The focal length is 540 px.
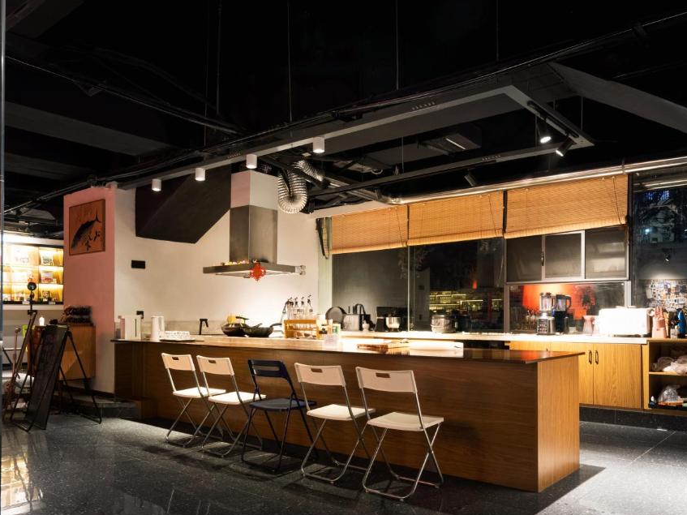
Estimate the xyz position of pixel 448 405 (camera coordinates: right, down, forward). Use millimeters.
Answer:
(756, 1069, 3972)

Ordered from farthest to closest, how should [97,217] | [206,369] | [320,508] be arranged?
[97,217]
[206,369]
[320,508]

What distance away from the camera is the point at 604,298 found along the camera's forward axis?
261 inches

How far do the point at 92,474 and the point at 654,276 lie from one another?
19.4 feet

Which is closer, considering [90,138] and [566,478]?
[566,478]

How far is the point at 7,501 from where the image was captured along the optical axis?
3361 millimetres

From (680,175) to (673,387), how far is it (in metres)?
2.23

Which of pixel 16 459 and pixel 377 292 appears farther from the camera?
pixel 377 292

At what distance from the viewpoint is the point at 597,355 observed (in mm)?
5991

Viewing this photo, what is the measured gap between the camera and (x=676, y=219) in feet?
19.9

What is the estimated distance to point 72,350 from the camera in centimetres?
675

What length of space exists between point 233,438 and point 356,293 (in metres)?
4.43

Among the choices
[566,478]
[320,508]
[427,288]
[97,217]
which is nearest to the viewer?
[320,508]

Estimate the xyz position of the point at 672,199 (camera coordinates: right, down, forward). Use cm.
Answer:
(360, -64, 608)

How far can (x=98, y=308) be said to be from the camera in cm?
697

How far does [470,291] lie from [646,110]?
3.84 m

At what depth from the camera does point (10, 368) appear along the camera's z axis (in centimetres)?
994

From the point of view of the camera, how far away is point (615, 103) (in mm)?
4511

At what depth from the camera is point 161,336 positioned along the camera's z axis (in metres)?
6.34

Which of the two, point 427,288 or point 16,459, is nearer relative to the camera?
point 16,459

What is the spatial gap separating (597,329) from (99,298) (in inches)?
242

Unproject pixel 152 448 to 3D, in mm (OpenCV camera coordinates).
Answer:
(-1685, 1684, 4761)

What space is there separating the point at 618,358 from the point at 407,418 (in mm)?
3221
